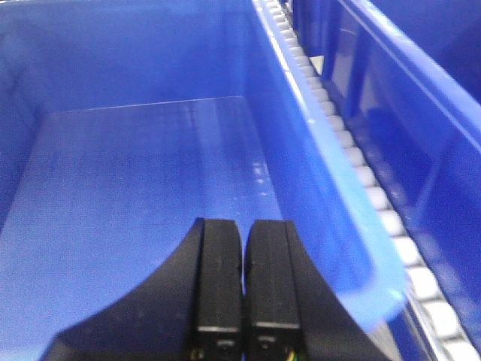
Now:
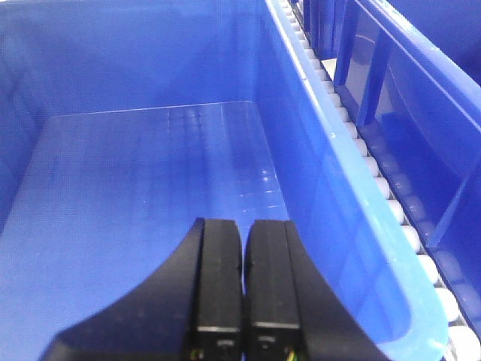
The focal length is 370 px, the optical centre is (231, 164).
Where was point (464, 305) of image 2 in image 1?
[442, 283]
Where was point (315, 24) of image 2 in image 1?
[303, 23]
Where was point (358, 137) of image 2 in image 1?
[344, 129]
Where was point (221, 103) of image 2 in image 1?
[213, 98]
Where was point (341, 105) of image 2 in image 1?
[328, 99]
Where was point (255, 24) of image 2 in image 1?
[245, 22]
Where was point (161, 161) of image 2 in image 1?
[157, 154]
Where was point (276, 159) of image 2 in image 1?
[266, 150]
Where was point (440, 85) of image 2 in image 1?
[415, 76]
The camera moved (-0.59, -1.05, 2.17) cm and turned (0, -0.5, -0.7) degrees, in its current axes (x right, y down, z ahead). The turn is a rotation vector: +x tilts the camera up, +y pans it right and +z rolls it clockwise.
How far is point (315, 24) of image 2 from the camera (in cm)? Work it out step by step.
In image 1: (303, 23)
Lens distortion: small
Without the rotation = (303, 23) rotated by (0, 0.5, 0.7) degrees = (308, 24)
Shift in x = 308 - 315 = -7 px, too small to triangulate
Depth by eye ~ 60.0 cm
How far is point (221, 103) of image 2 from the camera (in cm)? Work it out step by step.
In image 1: (213, 98)
Lens distortion: small
Without the rotation = (213, 98) rotated by (0, 0.5, 0.7) degrees = (217, 98)
Shift in y = 98 - 103 = -5 px, too small to triangulate
Depth by eye ~ 53.6 cm
